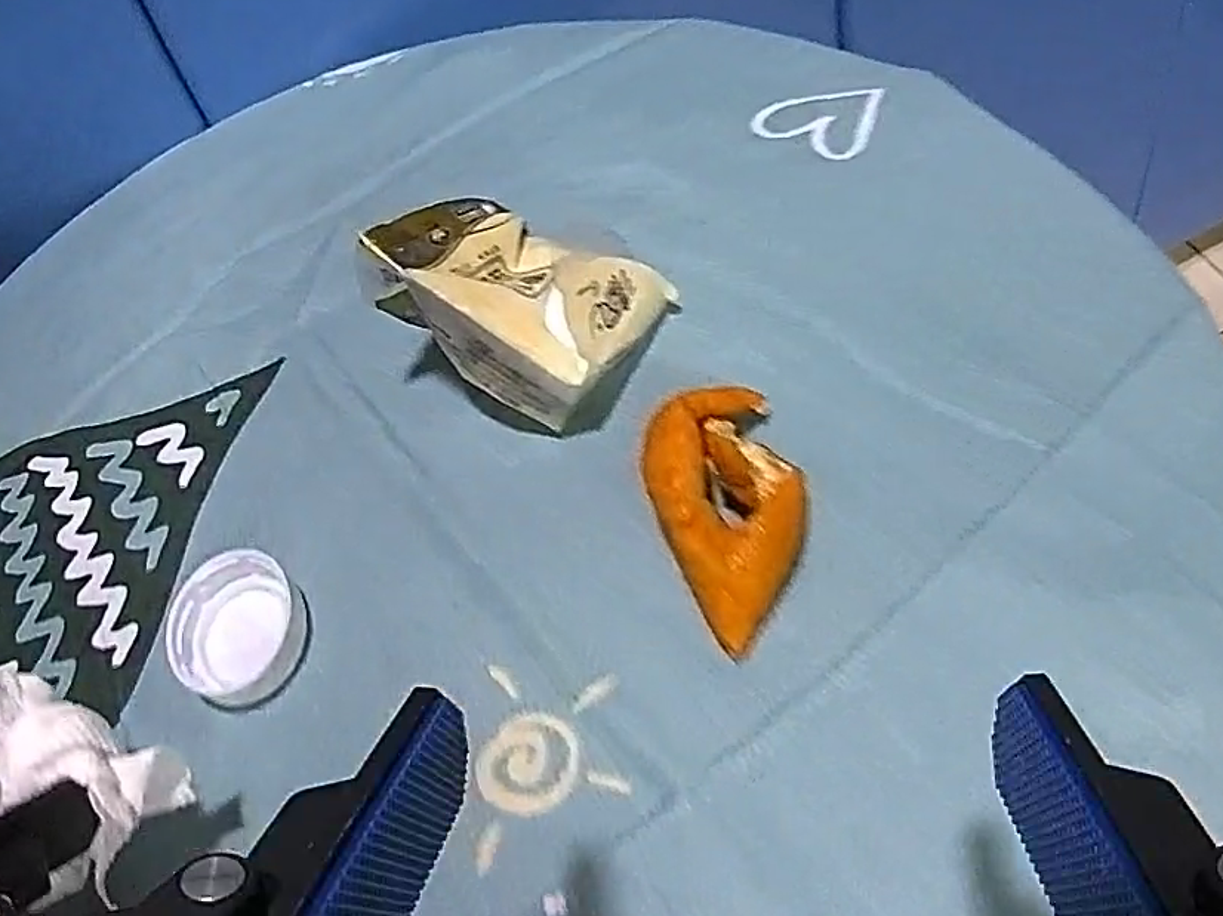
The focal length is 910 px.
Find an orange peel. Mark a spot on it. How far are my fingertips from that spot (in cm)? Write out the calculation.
Where the fingertips would meet: pixel (736, 707), depth ≈ 12.9 cm
Orange peel: pixel (726, 496), depth ≈ 21.5 cm
Forward = object depth − fingertip depth = 21.5 − 12.9 = 8.6 cm
Right of the fingertips ≈ -0.2 cm
Down from the fingertips ≈ -2.7 cm
Total distance = √(forward² + right² + down²) = √(8.6² + (-0.2)² + (-2.7)²) = 9.0 cm
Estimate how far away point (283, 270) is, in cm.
29.8
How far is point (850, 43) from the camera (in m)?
0.562
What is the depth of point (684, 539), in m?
0.200
